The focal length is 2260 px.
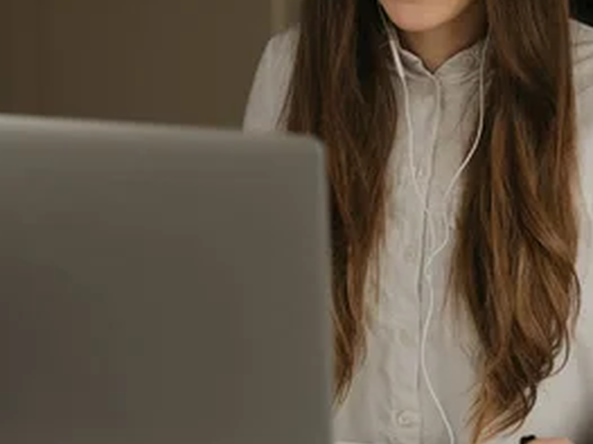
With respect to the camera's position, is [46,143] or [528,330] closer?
[46,143]

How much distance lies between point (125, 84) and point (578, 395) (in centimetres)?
253

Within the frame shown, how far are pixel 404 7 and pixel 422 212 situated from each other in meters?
0.22

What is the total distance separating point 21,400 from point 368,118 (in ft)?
2.68

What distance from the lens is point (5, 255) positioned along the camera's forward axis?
1461mm

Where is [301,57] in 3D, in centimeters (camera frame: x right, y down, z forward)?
(0, -16, 224)

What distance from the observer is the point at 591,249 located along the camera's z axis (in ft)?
7.04

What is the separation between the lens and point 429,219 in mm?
2207

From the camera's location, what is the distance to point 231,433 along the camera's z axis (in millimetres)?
1422

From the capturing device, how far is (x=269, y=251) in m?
1.38

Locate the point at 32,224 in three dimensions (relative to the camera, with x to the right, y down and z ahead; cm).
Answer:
(-17, 0, 145)

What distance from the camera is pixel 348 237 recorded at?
7.28ft

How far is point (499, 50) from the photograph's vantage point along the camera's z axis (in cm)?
211

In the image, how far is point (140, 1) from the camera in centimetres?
452

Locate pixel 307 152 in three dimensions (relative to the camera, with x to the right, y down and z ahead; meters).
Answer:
(0.01, -0.04, 1.35)

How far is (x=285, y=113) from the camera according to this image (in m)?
2.30

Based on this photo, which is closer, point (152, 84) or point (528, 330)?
point (528, 330)

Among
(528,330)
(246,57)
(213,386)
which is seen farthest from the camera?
(246,57)

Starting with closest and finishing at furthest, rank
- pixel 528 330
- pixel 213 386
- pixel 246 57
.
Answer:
pixel 213 386, pixel 528 330, pixel 246 57

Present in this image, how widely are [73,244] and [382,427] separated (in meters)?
0.85

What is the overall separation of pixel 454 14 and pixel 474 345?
321mm

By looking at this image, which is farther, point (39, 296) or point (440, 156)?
point (440, 156)

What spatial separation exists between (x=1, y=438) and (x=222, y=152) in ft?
0.90
